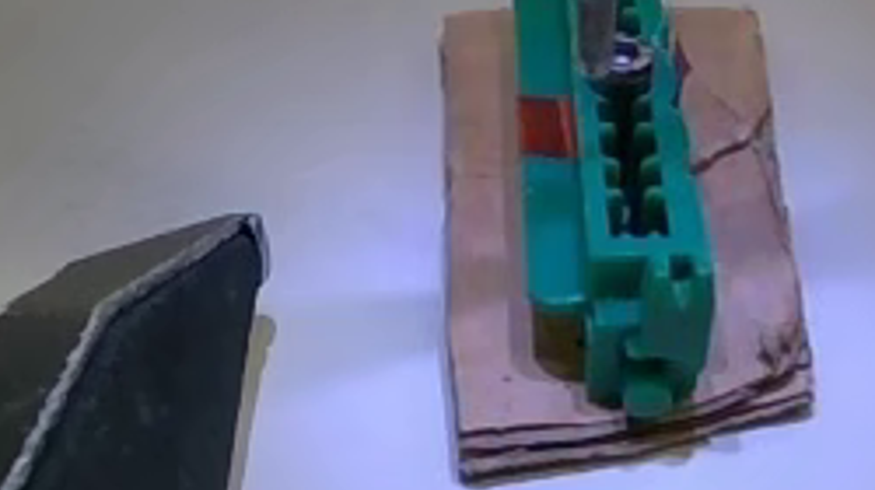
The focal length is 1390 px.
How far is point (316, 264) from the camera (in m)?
0.116
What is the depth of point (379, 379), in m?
0.108
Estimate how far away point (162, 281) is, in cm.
8.6
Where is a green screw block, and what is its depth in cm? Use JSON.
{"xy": [614, 215], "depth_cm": 9.8}
